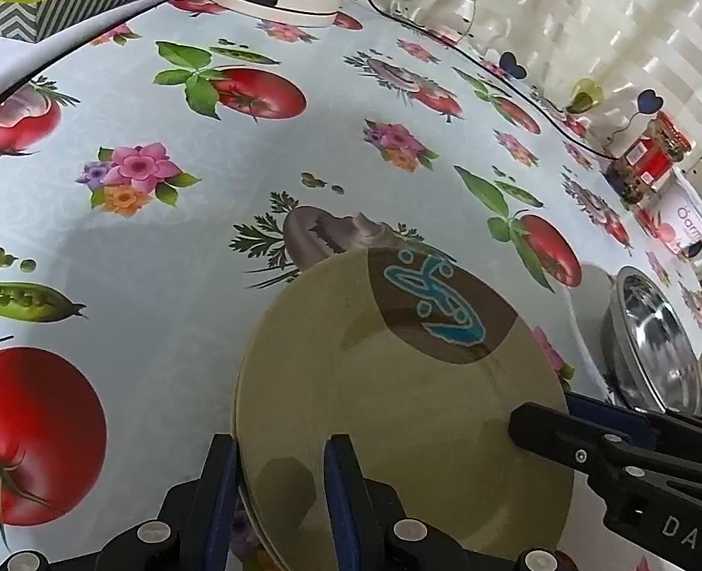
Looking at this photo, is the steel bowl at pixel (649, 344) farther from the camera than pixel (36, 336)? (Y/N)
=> Y
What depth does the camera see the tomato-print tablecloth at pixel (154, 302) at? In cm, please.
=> 16.2
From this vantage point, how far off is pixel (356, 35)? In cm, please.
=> 42.3
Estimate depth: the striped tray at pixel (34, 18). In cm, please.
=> 21.6
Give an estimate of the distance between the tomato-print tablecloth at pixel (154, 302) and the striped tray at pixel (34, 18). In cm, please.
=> 26.7
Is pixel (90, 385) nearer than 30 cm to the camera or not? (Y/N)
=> Y
